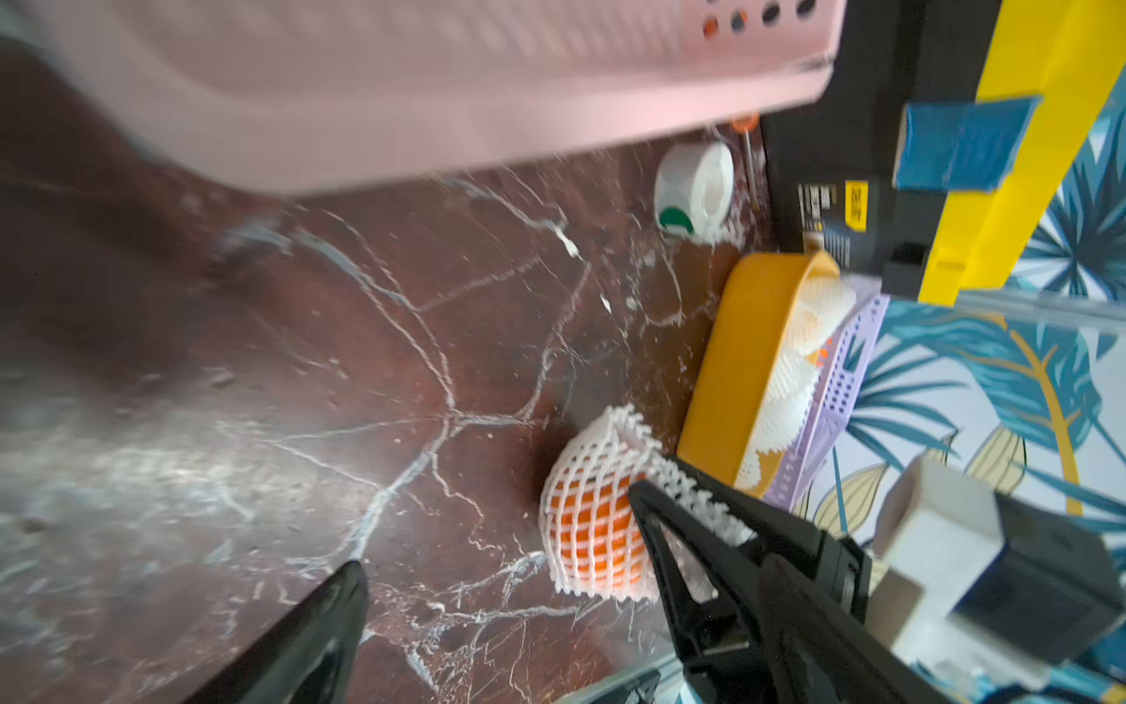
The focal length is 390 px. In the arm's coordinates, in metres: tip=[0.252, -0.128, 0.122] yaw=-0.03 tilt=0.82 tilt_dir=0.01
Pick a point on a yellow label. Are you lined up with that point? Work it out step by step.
Yellow label: pixel (854, 186)
Where the gripper would land if lowered straight down: (371, 404)
Error right in the picture ≈ 0.366 m
Error up in the picture ≈ 0.062 m
Picture right, in the arm's axes = (cos(yaw), sin(yaw)) = (cos(-0.03), sin(-0.03)) = (1.000, -0.030)
Picture up, in the arm's axes = (-sin(yaw), cos(yaw)) = (0.030, 1.000)
Move = error right × picture right + error up × picture up = 0.366 × (1.000, -0.030) + 0.062 × (0.030, 1.000) = (0.368, 0.051) m
Goal = tip + move = (0.252, -0.128) + (0.368, 0.051) = (0.620, -0.077) m
Distance to move = √(0.368² + 0.051²) = 0.372 m
Lined up (within 0.02 m)? 0.372 ≥ 0.02, so no
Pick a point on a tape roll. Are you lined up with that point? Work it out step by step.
Tape roll: pixel (694, 189)
Where the gripper would land if lowered straight down: (371, 404)
Error right in the picture ≈ 0.194 m
Error up in the picture ≈ 0.068 m
Picture right, in the arm's axes = (cos(yaw), sin(yaw)) = (cos(-0.03), sin(-0.03)) = (1.000, -0.030)
Picture up, in the arm's axes = (-sin(yaw), cos(yaw)) = (0.030, 1.000)
Move = error right × picture right + error up × picture up = 0.194 × (1.000, -0.030) + 0.068 × (0.030, 1.000) = (0.196, 0.062) m
Goal = tip + move = (0.252, -0.128) + (0.196, 0.062) = (0.448, -0.066) m
Distance to move = √(0.196² + 0.062²) = 0.206 m
Lined up (within 0.02 m)? 0.206 ≥ 0.02, so no
